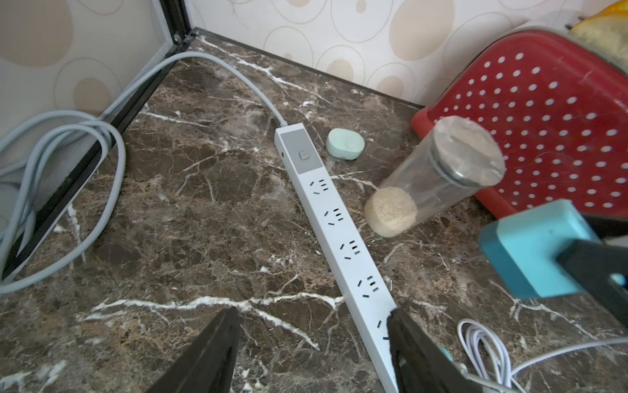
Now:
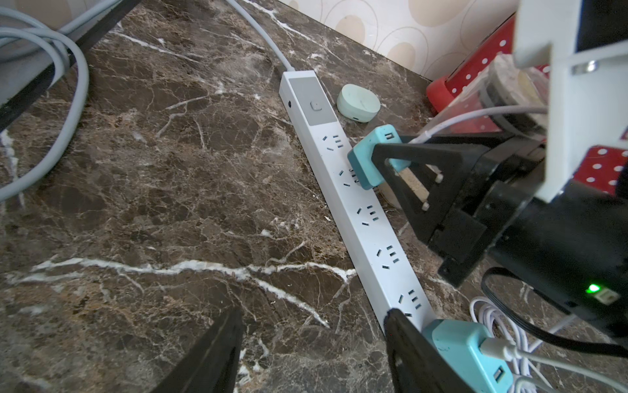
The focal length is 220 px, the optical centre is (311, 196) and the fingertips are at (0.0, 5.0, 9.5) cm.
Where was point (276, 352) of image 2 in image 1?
[274, 372]
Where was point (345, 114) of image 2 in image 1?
[333, 154]
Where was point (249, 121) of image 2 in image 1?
[249, 172]
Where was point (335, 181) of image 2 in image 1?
[321, 221]
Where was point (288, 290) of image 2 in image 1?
[284, 318]
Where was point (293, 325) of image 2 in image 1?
[288, 348]
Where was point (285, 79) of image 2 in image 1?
[277, 134]
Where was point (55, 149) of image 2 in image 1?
[104, 215]
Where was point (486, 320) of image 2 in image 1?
[473, 340]
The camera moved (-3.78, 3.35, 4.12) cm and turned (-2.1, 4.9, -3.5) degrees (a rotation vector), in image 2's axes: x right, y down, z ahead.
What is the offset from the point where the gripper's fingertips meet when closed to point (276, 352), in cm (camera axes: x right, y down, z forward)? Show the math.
Same point in image 1: (274, 372)
Lens distortion: small
With the camera's turn undone = (274, 372) rotated by (2.1, -4.9, 3.5) degrees = (245, 359)
Shift in x = 245 - 276 = -31 px
Pixels from centre = 245 - 311 = -66 px
Depth = (focal length * move right - pixels from centre * move ahead) / shift = (220 * (-3.78) - (-66) * 4.12) / (-31) = (-831.6 - (-271.92)) / (-31) = -559.68 / (-31) = 18.1 cm
Right of the camera ~ -2.9 cm
Down from the camera ~ 12.1 cm
From the fingertips = (right, down, depth) - fingertips = (-2.9, 12.1, 18.1) - (0.0, 5.0, 9.5) = (-2.9, 7.1, 8.6) cm
Between the fingers? no
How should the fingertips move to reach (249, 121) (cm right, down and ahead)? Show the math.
Same point in image 1: (249, 172)
Lens distortion: small, but non-square pixels can throw off triangulation
Depth by eye ~ 25.8 cm
Right of the camera ~ -7.3 cm
Down from the camera ~ -8.2 cm
From the fingertips = (right, down, depth) - fingertips = (-7.3, -8.2, 25.8) - (0.0, 5.0, 9.5) = (-7.3, -13.2, 16.3) cm
Between the fingers? no
